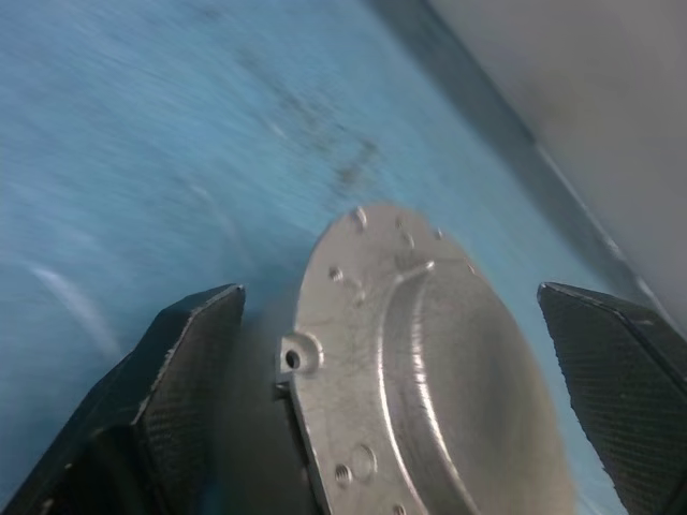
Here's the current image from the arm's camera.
The estimated depth of the motor housing at (429, 365) from the camera is 87 mm.
Relative to the camera, point (58, 273) sits at a depth of 92 mm.
The 3D distance between point (18, 43) and the motor housing at (429, 365) comes to 135 mm.
The distance between the lens and point (18, 43) is 113 mm.
Along the camera's viewing axis, point (250, 223) is 141 mm out.
Point (326, 162) sits deeper in the scene than point (192, 490), by 124 mm.
Measured from the camera, point (186, 326) is 73 mm away.
Seen from the camera, point (615, 466) lies at a depth of 76 mm.
